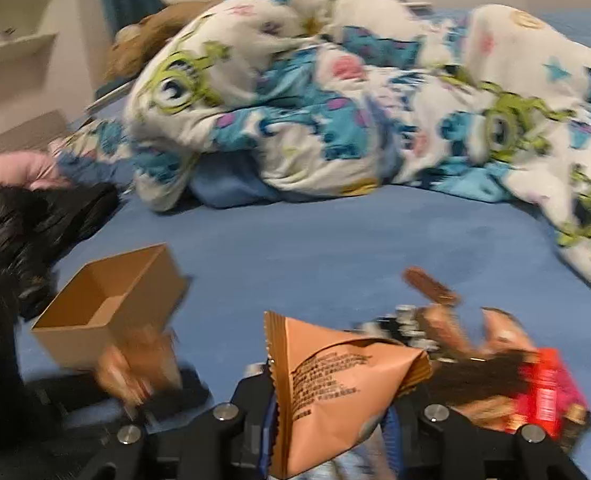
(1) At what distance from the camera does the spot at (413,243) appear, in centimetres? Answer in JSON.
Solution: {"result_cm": 41.7}
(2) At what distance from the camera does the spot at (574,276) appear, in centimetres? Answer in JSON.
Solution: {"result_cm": 26.2}
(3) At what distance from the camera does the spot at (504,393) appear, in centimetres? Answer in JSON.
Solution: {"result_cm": 16.6}
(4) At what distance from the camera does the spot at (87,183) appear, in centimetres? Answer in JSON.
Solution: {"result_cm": 123.4}
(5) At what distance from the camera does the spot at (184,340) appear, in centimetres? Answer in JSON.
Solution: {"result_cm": 37.4}
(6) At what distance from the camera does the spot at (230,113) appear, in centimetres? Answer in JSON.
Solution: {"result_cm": 59.6}
